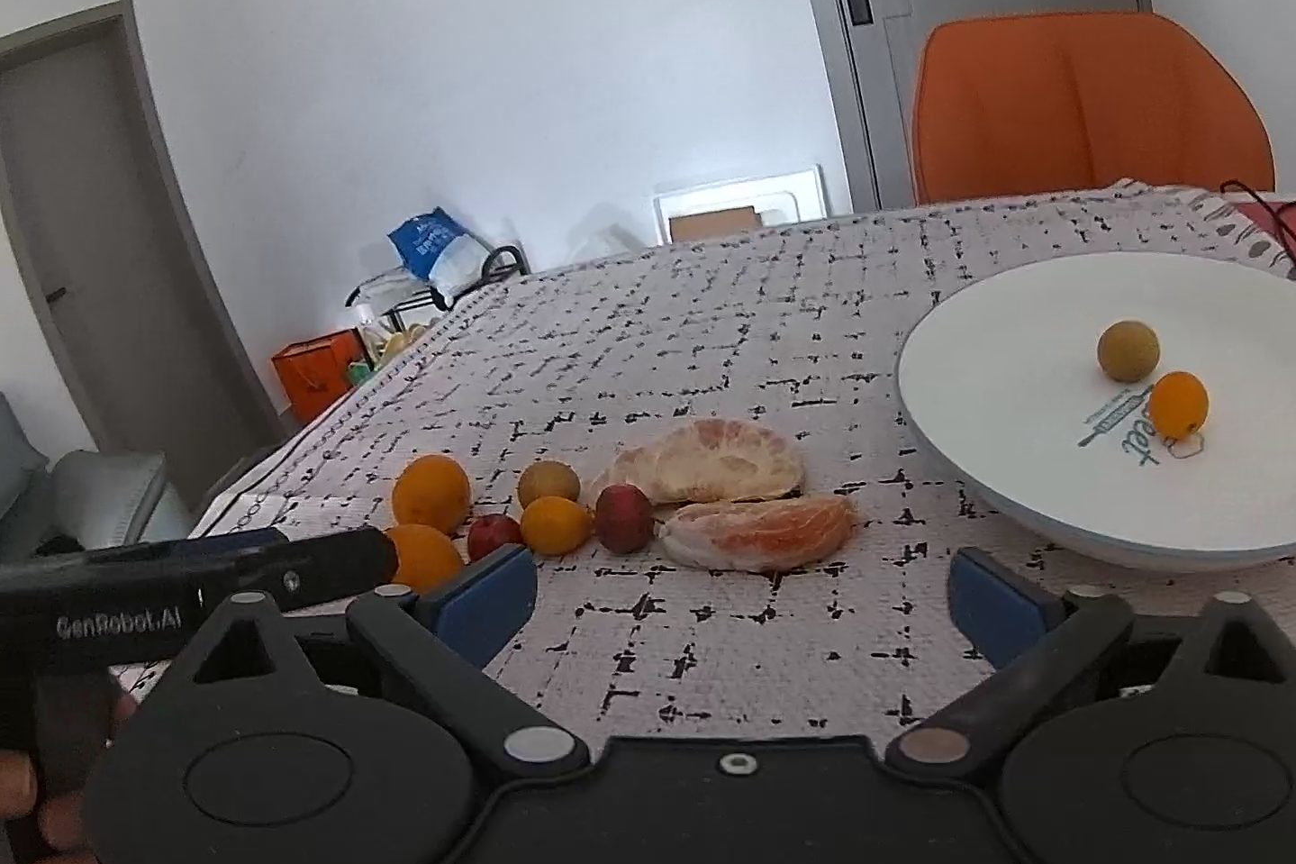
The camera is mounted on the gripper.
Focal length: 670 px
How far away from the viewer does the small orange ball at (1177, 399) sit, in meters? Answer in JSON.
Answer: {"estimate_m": 0.206}
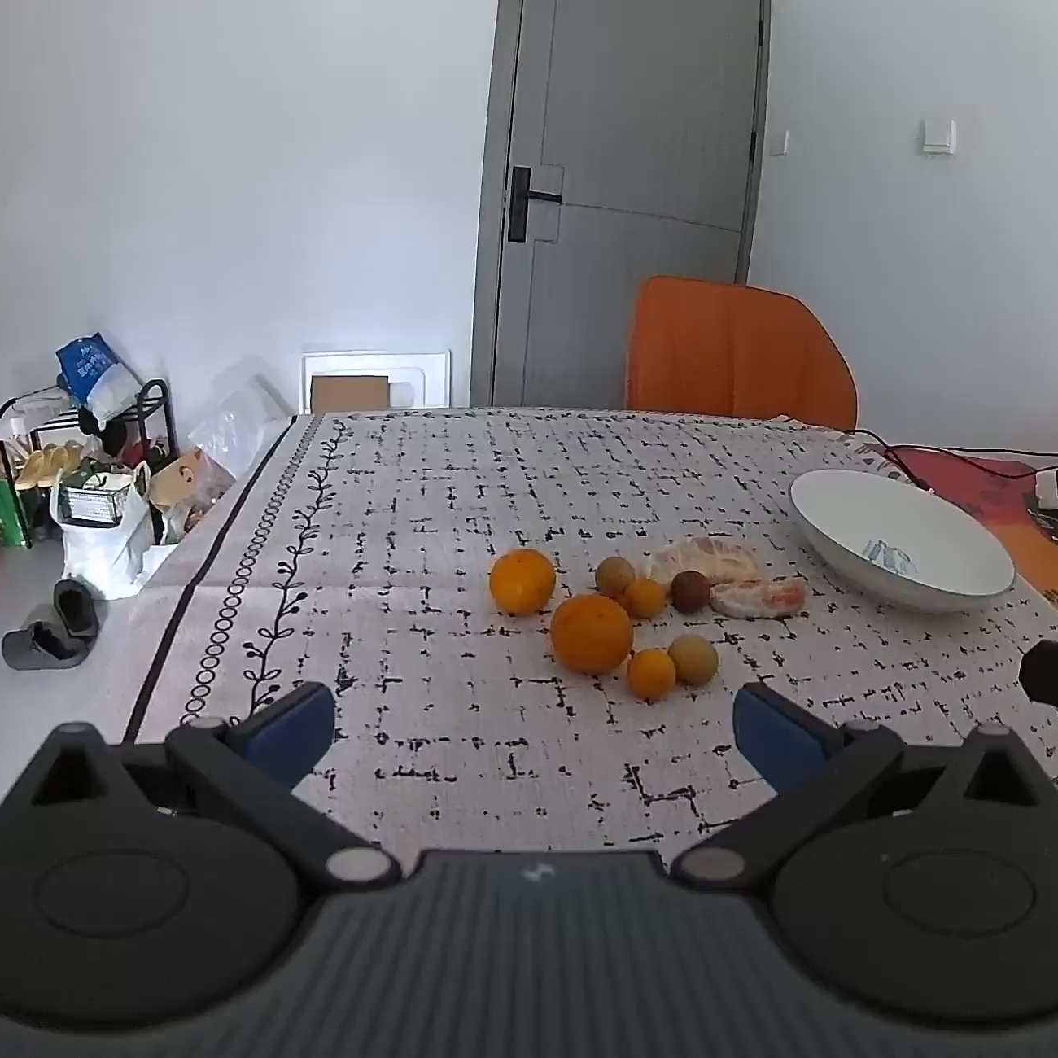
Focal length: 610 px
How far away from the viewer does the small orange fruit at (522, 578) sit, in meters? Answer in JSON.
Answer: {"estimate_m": 0.339}
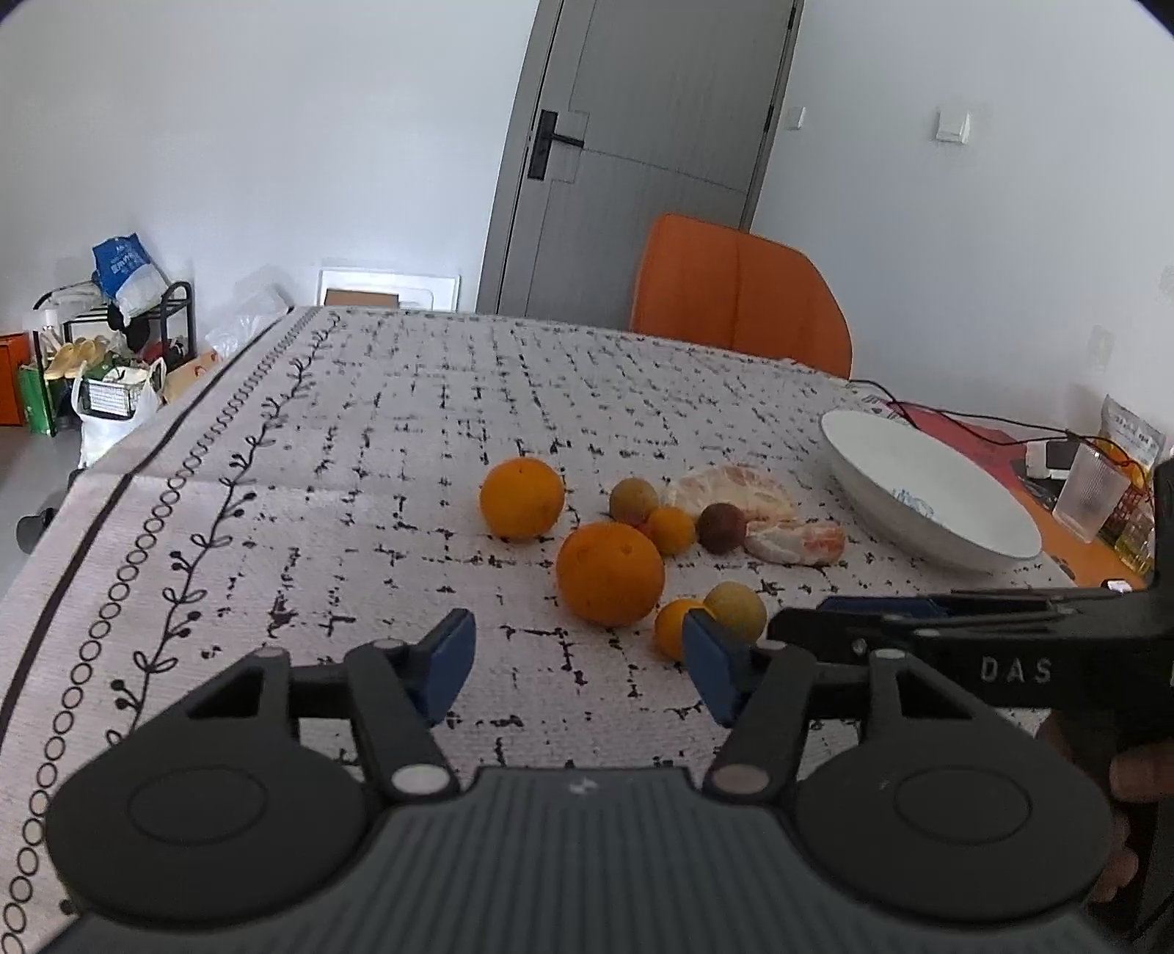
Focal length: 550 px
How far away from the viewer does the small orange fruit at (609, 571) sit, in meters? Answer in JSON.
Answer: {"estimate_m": 0.200}
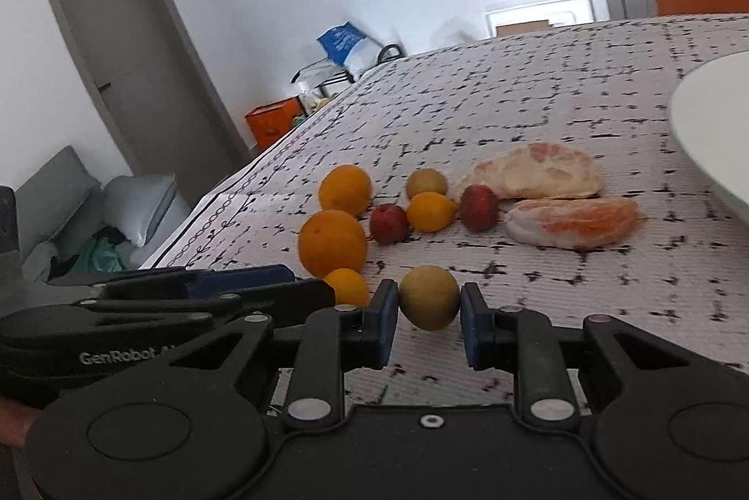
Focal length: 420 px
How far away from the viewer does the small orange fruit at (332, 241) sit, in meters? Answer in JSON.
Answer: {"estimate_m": 0.217}
